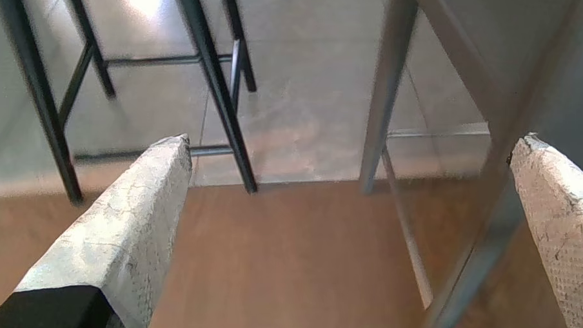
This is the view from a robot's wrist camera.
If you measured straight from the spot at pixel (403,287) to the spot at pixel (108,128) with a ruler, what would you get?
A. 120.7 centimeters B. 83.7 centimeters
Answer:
B
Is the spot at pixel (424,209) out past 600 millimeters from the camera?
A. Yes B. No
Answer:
A
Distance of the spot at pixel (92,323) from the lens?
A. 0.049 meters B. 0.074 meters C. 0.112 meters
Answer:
B
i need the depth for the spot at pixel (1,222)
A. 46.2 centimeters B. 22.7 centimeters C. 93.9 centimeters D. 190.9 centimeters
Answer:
C
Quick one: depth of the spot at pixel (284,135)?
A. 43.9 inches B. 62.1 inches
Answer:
A
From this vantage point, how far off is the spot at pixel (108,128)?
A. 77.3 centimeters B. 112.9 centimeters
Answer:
B
